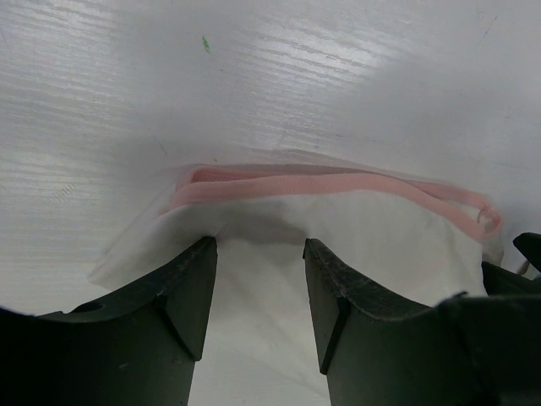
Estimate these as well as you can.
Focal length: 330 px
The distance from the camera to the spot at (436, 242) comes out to 7.6 inches.
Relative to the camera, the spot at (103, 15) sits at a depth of 4.3 inches.
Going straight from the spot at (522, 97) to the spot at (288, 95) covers 5.0 inches.
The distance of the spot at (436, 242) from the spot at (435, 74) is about 3.7 inches.
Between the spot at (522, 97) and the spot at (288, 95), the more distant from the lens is the spot at (522, 97).
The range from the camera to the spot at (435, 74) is 5.9 inches.
